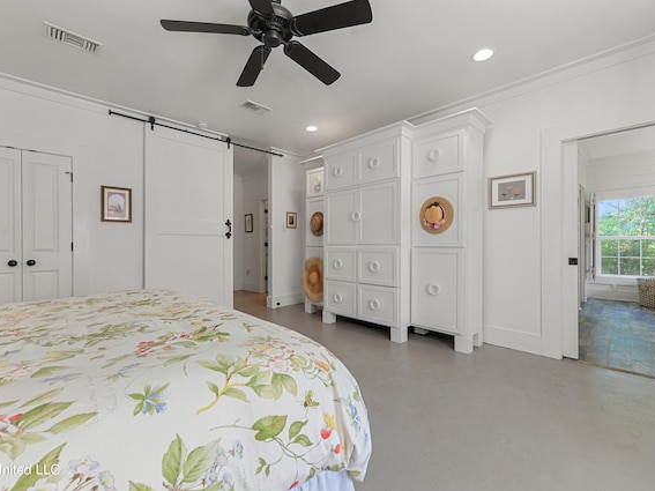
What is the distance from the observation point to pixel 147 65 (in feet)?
8.39

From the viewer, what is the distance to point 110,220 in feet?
10.7

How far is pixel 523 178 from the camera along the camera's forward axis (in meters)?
2.83

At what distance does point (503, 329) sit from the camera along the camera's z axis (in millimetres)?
2942

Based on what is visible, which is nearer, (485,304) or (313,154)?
(485,304)

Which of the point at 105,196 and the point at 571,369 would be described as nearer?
the point at 571,369

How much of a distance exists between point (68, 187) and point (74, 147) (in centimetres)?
43

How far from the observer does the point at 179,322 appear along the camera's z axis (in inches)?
49.8

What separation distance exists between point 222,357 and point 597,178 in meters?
7.11

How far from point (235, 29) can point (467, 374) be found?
114 inches

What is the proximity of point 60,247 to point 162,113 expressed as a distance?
1838 millimetres

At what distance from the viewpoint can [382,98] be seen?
3153 millimetres

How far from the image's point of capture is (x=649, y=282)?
4.63 meters

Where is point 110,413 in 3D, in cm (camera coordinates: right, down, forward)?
(-45, 35, 61)

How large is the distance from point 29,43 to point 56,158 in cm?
105

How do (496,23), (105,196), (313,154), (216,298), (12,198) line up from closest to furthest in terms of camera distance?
1. (496,23)
2. (12,198)
3. (105,196)
4. (216,298)
5. (313,154)

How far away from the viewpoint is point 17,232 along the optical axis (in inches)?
109

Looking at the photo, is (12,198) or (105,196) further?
(105,196)

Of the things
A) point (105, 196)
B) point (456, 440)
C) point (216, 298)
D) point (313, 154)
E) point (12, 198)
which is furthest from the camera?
point (313, 154)

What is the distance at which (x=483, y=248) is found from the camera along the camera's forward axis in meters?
3.08

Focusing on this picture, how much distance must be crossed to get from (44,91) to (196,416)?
12.5ft

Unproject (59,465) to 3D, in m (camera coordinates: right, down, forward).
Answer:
(-0.47, 0.39, 0.52)

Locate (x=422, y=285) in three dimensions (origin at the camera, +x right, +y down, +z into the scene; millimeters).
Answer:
(989, 422, 3068)
